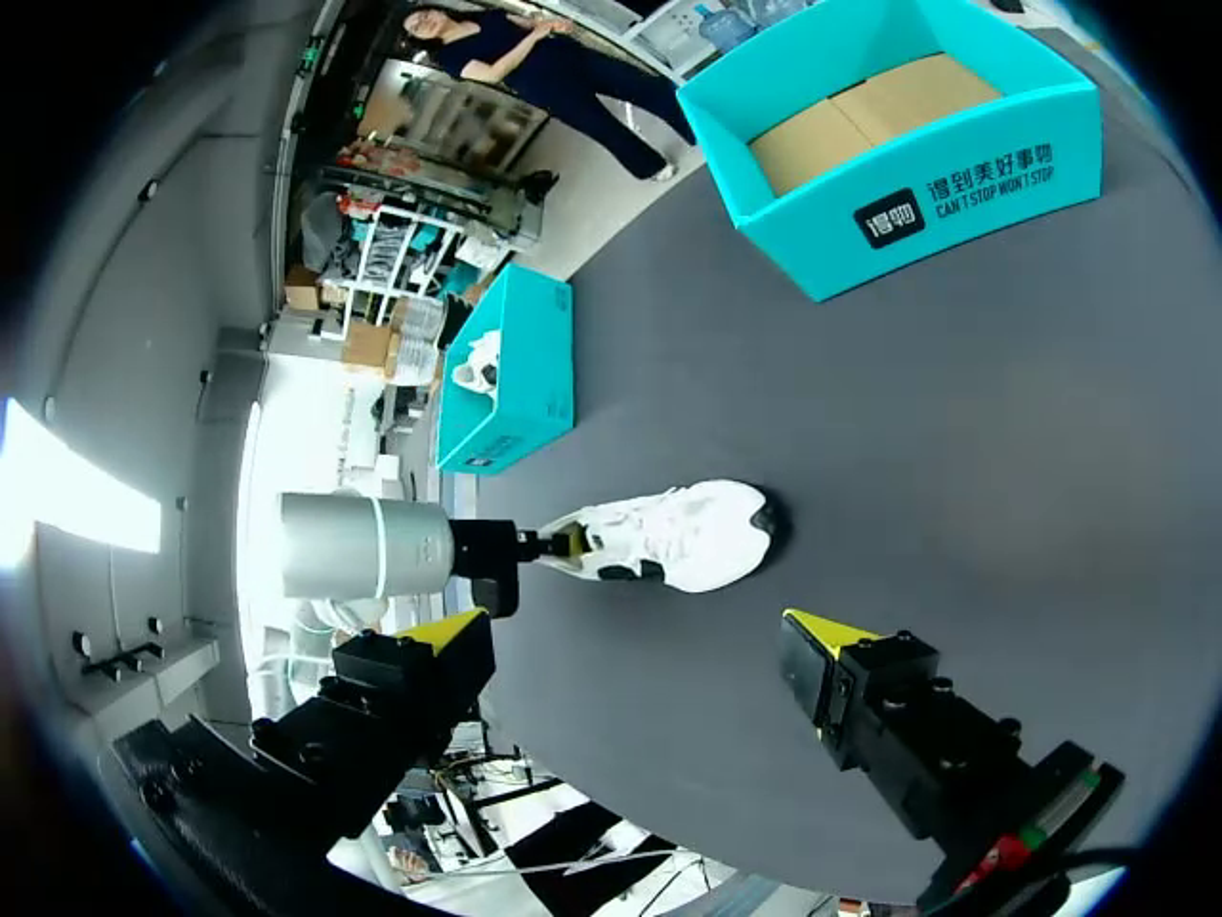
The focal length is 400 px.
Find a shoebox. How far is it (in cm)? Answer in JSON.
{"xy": [485, 434], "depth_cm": 63.2}
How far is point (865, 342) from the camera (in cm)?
30.7
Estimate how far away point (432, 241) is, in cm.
278.9
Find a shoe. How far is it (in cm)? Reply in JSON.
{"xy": [697, 535], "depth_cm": 37.3}
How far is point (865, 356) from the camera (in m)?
0.307
